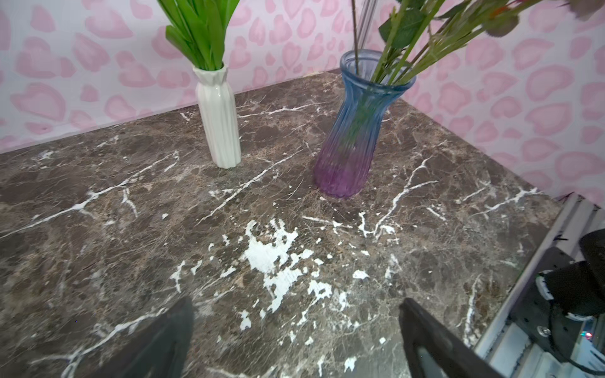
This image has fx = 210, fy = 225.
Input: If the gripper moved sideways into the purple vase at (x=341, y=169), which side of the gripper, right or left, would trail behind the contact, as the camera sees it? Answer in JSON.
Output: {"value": "left"}
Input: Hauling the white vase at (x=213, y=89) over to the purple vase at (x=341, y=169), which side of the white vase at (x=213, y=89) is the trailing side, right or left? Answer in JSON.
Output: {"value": "left"}
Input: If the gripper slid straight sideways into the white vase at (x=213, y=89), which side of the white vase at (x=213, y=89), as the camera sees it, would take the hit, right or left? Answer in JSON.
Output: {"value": "right"}
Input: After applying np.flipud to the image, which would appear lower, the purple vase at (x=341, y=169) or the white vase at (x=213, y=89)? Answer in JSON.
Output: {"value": "the white vase"}
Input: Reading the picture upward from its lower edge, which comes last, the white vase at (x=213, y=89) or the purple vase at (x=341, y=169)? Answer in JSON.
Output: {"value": "the white vase"}
